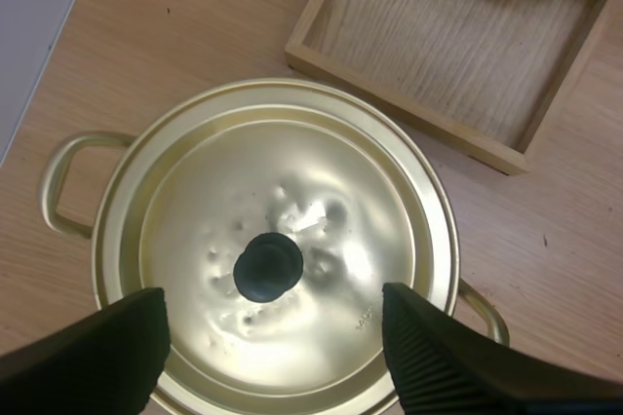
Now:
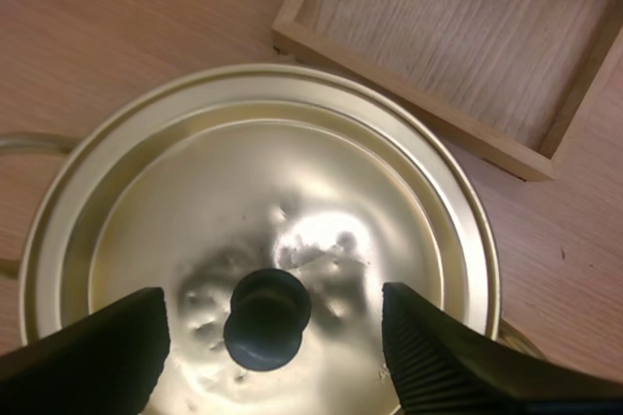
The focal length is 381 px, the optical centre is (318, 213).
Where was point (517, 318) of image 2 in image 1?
[501, 298]
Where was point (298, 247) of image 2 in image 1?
[295, 218]
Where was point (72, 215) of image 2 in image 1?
[129, 193]
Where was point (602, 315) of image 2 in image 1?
[584, 298]
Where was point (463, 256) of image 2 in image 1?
[431, 229]
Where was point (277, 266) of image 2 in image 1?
[278, 231]
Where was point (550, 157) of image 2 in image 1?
[523, 152]
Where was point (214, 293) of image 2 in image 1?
[230, 251]
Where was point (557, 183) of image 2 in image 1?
[538, 177]
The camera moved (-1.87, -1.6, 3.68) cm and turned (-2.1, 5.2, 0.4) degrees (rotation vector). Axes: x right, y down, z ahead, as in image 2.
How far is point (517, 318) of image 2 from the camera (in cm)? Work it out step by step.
Match in image 1: (501, 298)
Lens distortion: small
With the camera's turn undone = (501, 298) rotated by (2.1, -5.2, -0.4) degrees = (459, 279)
Shift in x = 459 - 517 = -58 px
Pixels from centre = 459 - 318 = 141 px
Depth = (focal length * move right - pixels from centre * move ahead) / shift = (381 * (-1.87) - 141 * 3.68) / (-58) = (-712.47 - 518.88) / (-58) = -1231.35 / (-58) = 21.2 cm
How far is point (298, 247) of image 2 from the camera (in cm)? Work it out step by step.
Match in image 1: (295, 218)
Lens distortion: small
With the camera's turn undone = (295, 218) rotated by (2.1, -5.2, -0.4) degrees = (260, 204)
Shift in y = 204 - 247 = -43 px
Pixels from centre = 204 - 213 = -9 px
Depth = (focal length * move down - pixels from centre * move ahead) / shift = (381 * (-1.6) - (-9) * 3.68) / (-43) = (-609.6 - (-33.12)) / (-43) = -576.48 / (-43) = 13.4 cm
